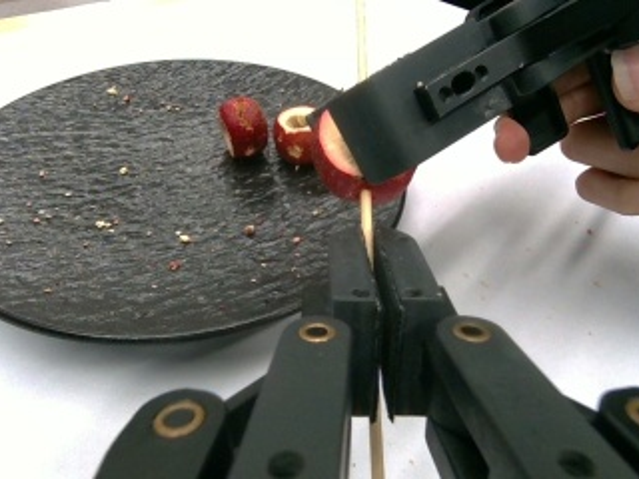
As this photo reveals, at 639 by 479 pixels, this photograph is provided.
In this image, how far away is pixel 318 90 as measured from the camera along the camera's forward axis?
0.265m

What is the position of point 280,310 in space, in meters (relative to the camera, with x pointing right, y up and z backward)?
(-0.013, -0.024, -0.148)

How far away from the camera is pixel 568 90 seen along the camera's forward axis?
152 millimetres

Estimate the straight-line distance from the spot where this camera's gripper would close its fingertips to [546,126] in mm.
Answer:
89

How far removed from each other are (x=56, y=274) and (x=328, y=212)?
0.111 meters

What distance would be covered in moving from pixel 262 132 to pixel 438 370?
0.563 feet

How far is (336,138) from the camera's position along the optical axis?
0.310 ft

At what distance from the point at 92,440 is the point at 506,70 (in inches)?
6.21

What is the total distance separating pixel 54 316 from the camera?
140 mm

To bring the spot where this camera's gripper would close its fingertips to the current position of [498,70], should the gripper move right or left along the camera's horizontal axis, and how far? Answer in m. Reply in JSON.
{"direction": "right", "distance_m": 0.031}

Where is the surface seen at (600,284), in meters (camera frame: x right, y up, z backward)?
(0.130, -0.021, -0.198)

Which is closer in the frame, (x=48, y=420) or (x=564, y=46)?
(x=564, y=46)

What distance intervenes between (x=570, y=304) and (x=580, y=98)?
88mm

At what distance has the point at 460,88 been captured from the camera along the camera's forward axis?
0.333 ft

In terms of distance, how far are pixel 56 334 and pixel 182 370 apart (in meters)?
0.042

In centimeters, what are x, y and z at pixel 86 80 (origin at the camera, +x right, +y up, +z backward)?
(-13.5, 9.2, -25.1)

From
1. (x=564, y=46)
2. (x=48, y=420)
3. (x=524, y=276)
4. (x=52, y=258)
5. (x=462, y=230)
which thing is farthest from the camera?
(x=462, y=230)

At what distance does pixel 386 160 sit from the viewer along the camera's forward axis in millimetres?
105

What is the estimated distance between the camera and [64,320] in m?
0.139

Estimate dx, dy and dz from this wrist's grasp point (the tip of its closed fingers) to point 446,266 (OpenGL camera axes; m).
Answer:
(0.048, -0.005, -0.086)

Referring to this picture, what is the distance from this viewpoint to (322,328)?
73 millimetres

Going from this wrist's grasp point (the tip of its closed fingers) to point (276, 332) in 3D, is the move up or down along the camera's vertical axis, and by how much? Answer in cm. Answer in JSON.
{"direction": "down", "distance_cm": 2.8}

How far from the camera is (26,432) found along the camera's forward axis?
5.35 inches

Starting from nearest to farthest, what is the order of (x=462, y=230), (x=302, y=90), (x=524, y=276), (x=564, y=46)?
(x=564, y=46) < (x=524, y=276) < (x=462, y=230) < (x=302, y=90)

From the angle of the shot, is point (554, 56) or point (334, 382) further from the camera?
point (554, 56)

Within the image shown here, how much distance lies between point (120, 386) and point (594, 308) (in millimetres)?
193
